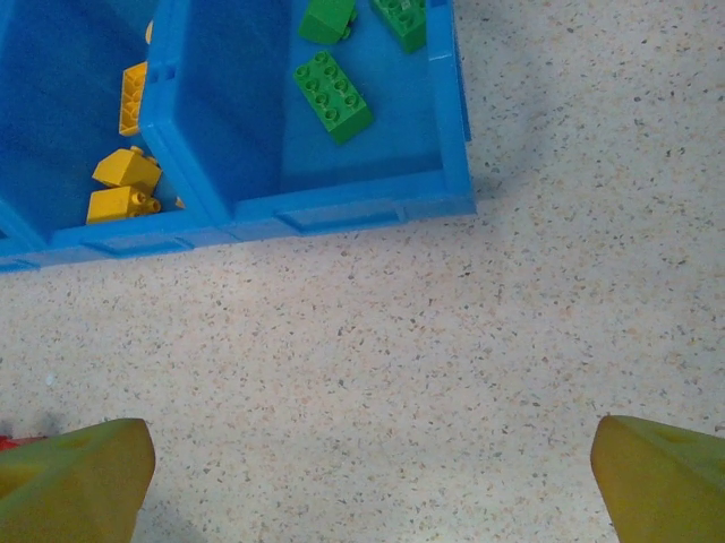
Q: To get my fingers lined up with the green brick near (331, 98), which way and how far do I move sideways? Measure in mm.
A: 25 mm to the left
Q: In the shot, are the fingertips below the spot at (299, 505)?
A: no
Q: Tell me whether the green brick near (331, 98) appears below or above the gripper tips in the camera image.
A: above
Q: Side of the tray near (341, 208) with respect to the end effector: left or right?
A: left
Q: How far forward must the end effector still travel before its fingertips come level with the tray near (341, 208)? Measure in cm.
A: 17.1 cm
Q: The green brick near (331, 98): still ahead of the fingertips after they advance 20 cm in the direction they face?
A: yes
